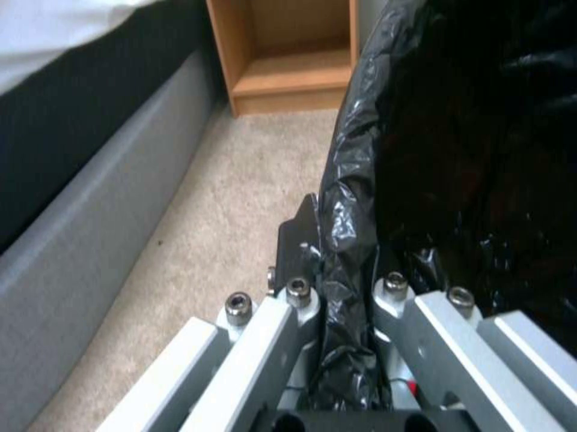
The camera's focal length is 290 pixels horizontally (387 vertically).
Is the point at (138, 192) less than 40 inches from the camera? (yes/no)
Yes.
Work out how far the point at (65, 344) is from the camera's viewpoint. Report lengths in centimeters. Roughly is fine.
Estimated at 49 centimeters.
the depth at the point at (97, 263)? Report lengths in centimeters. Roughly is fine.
Estimated at 53 centimeters.
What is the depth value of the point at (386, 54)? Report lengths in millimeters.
The depth is 127 millimeters.
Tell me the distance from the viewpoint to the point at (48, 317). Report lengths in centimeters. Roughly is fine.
Depth: 45 centimeters.
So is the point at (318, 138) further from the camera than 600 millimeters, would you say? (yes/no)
Yes.
